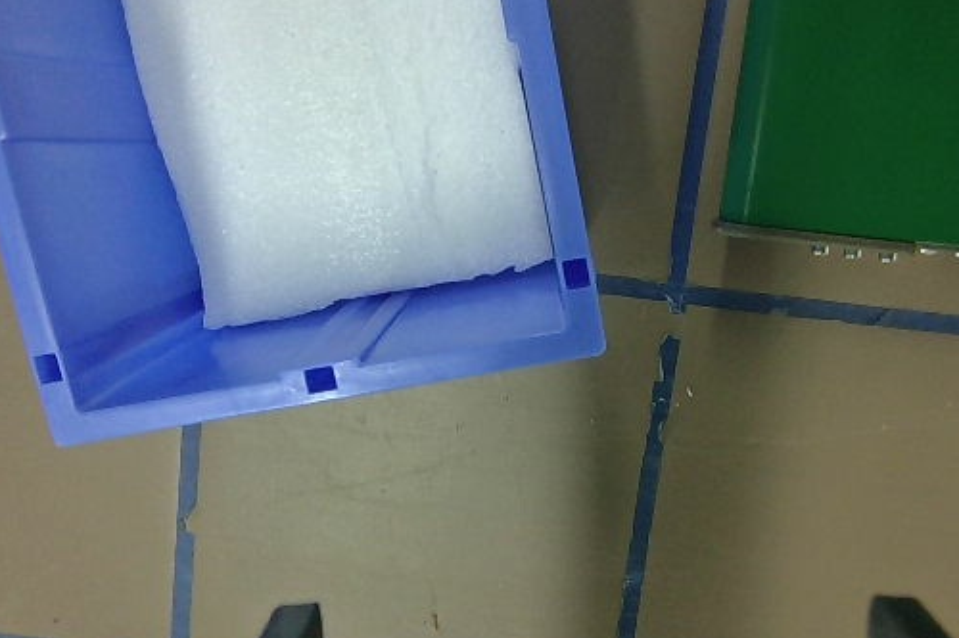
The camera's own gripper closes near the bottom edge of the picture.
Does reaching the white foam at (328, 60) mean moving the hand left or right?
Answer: From what I can see, left.
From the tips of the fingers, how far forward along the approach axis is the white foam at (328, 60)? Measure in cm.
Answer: Close to 25.5 cm.
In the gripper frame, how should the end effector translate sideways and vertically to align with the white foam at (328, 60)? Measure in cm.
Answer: Shift 10.0 cm left and 13.8 cm up.
